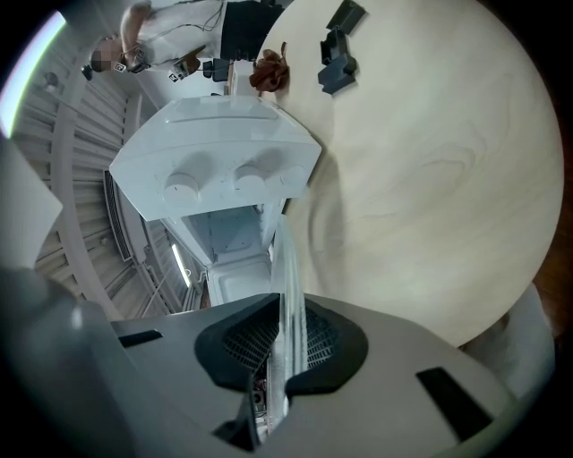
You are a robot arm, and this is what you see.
What depth would a depth sensor at the camera report for the point at (263, 199)? Reply in plain English.

The range from the camera to the point at (263, 199) is 20.1cm.

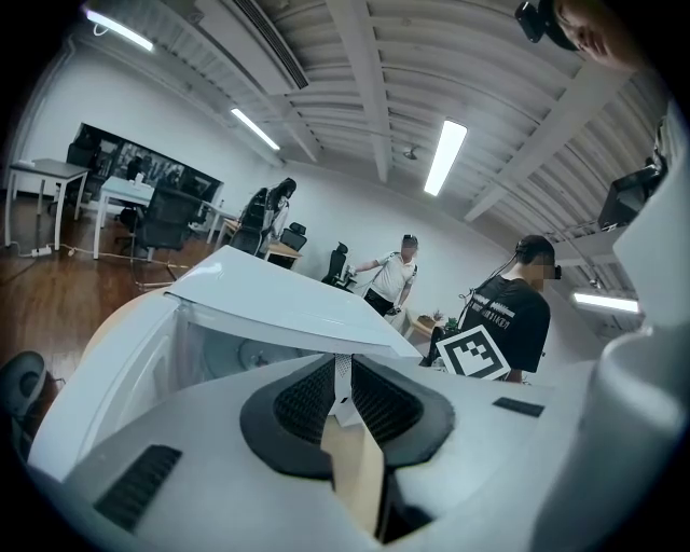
What depth would a depth sensor at the camera report for the point at (389, 156)? Reply in plain English.

The range from the camera to the point at (389, 156) is 235.9cm.

